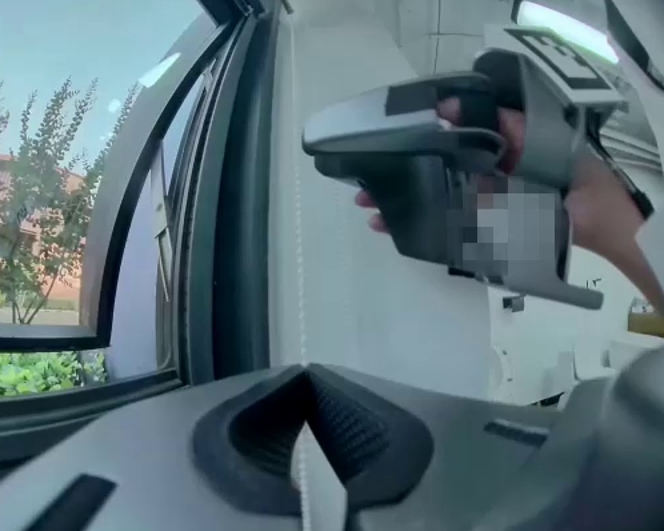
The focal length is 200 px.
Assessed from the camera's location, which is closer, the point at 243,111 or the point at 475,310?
the point at 475,310

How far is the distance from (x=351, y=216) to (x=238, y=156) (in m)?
0.16

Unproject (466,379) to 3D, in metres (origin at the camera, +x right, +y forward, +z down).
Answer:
(0.131, 0.163, 0.106)

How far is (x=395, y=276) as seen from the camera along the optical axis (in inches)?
7.64

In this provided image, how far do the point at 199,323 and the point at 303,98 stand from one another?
0.34 m

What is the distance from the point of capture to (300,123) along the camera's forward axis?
25.0 centimetres

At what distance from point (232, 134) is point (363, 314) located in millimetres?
281

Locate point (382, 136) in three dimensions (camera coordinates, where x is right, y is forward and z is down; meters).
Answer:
(0.026, 0.091, -0.064)

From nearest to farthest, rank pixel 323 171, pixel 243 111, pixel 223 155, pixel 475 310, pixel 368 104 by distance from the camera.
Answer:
pixel 368 104 → pixel 323 171 → pixel 475 310 → pixel 223 155 → pixel 243 111

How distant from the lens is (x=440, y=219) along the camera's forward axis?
0.369 feet

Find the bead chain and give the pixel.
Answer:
(299,236)

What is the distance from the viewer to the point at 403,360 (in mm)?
180

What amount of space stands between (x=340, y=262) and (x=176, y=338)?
0.573 ft

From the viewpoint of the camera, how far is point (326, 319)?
8.03 inches

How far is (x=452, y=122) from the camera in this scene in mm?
74

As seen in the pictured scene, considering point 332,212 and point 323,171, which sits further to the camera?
point 332,212

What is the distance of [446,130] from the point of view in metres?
0.08

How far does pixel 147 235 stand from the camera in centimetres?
21.8
